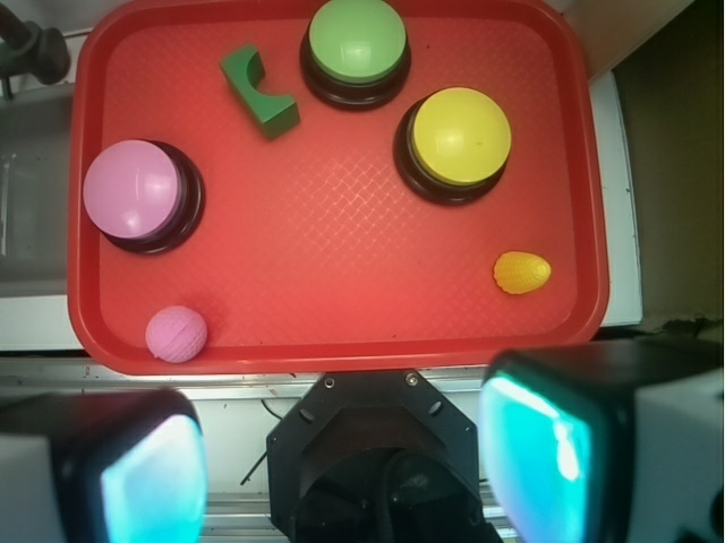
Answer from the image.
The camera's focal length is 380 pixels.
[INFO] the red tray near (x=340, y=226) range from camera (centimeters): 31.5
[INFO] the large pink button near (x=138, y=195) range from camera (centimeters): 26.6
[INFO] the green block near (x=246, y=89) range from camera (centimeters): 28.9
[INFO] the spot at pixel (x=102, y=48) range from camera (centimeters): 31.0
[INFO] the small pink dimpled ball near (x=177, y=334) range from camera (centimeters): 26.4
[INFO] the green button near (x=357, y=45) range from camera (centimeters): 29.0
